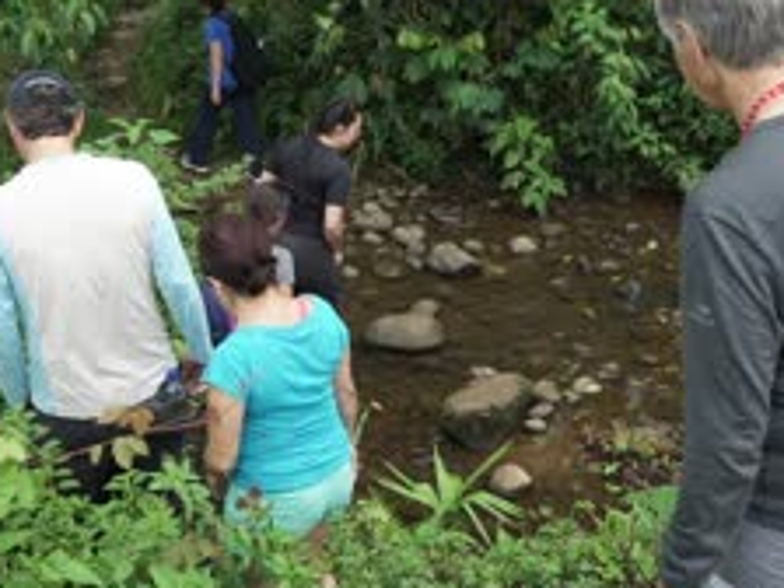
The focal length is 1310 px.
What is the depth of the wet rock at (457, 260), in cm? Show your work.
Edge pixels: (429, 248), (478, 273)
True span ≈ 32.0 cm
Span in the image = √((478 − 429)² + (273 − 248)²) = 55 px
Distance = focal length × true span ÷ span in the image = 1310 × 32.0 ÷ 55 = 762.2 cm
